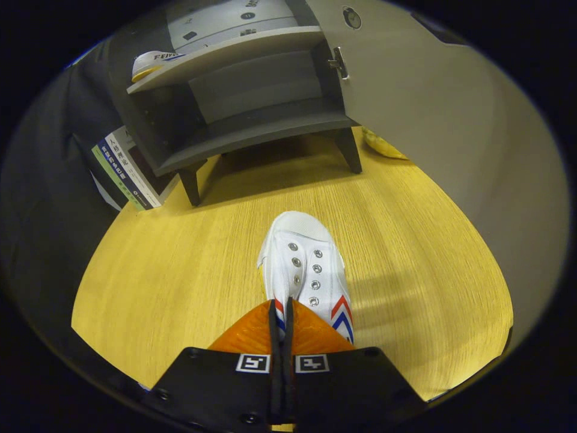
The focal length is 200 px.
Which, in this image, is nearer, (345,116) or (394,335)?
(394,335)

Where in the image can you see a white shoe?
[304,264]

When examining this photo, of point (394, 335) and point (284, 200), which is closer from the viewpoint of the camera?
point (394, 335)

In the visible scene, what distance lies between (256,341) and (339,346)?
0.04m

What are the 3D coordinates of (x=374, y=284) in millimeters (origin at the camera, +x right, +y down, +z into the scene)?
(95, 84, 189)

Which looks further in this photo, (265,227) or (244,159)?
(244,159)

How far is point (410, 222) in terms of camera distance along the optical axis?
0.23 m

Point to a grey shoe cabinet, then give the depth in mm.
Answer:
[250, 120], 346 mm

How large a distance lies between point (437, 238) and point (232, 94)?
22.10 inches

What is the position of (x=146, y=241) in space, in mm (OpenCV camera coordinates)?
(-301, 57, 339)

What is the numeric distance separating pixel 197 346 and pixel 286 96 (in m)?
0.61

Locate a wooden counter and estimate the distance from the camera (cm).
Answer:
[184,283], 24.8 cm

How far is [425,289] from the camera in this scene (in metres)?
0.16

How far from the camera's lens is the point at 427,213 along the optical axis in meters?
0.23

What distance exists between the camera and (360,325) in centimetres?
16.2

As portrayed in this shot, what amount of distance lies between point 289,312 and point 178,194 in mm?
436

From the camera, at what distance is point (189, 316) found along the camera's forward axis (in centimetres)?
20.9

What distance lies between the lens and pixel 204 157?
275mm

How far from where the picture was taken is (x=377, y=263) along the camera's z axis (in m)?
0.20

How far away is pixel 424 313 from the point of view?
0.15 meters
